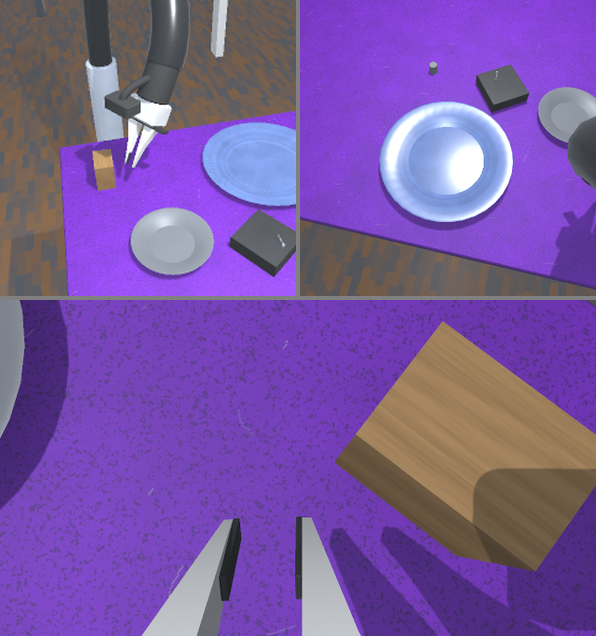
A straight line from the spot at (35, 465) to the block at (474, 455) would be 14.9 centimetres long.
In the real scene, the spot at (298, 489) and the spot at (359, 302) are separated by 7.4 centimetres, point to point.
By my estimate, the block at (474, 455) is 12.6 centimetres from the camera.
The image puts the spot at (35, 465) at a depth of 18.2 centimetres.
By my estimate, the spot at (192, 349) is 18.8 centimetres from the camera.
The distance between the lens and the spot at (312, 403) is 18.7 centimetres.
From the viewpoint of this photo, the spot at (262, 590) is 17.9 centimetres away.
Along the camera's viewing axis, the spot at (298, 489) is 18.3 centimetres out.
